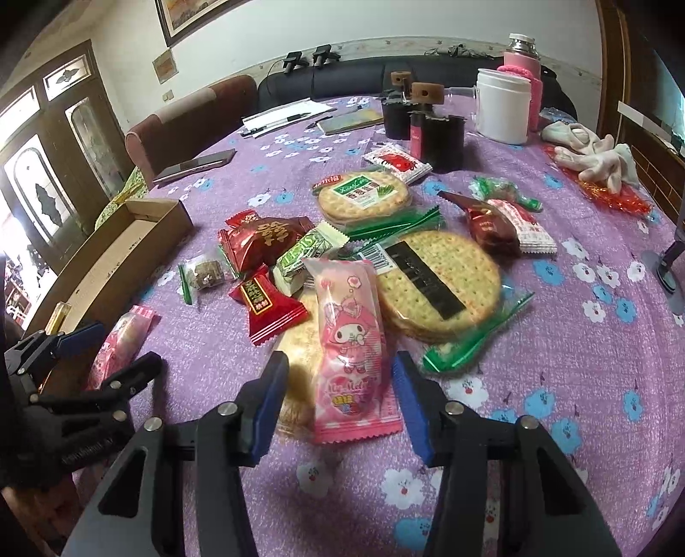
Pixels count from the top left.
The surface at (216, 337) has a depth from the camera of 159mm.
The surface at (372, 492) has a depth from the camera of 90mm.
The surface at (400, 257) has a depth from the camera of 152mm.
The surface at (381, 119) has a depth from the camera of 368mm.
